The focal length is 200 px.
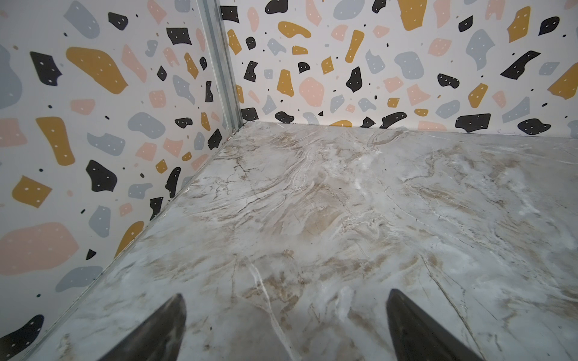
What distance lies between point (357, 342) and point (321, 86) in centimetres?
43.4

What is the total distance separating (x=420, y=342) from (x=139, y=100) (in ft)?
1.306

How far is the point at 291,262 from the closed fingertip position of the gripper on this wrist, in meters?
0.127

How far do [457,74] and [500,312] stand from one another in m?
0.388

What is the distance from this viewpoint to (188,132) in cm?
40.4

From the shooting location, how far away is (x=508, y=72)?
36.0 centimetres

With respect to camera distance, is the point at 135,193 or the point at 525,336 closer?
the point at 525,336

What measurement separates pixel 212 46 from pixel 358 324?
515 mm

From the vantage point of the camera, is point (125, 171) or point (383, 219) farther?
point (125, 171)

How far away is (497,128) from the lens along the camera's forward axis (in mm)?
411

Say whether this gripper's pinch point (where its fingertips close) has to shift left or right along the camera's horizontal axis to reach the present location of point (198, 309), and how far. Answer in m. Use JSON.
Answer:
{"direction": "left", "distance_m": 0.080}

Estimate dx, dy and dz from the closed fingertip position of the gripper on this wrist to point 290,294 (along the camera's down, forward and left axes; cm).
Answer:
(4.3, 10.1, -0.6)

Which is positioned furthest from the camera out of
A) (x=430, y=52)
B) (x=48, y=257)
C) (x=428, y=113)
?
(x=428, y=113)

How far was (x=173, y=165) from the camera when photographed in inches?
14.84

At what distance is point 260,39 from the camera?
42.4cm

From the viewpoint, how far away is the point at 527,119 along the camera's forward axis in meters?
0.389

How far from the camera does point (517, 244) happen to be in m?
0.215

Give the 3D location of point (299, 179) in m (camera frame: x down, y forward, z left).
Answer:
(-0.016, 0.322, -0.023)

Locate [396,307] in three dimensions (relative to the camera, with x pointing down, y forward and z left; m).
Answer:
(0.046, 0.085, -0.047)

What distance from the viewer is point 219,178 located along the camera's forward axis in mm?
339

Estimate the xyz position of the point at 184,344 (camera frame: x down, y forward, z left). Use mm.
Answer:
(122, 172, 85)

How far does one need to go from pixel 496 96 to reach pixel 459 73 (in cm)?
8.3

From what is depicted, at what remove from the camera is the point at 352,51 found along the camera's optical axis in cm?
39.8

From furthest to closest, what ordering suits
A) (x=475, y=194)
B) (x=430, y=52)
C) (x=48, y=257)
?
(x=430, y=52), (x=475, y=194), (x=48, y=257)

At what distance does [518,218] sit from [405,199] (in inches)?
4.65

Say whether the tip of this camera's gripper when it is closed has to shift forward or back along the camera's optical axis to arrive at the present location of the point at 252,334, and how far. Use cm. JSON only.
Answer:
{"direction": "forward", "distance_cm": 7.9}
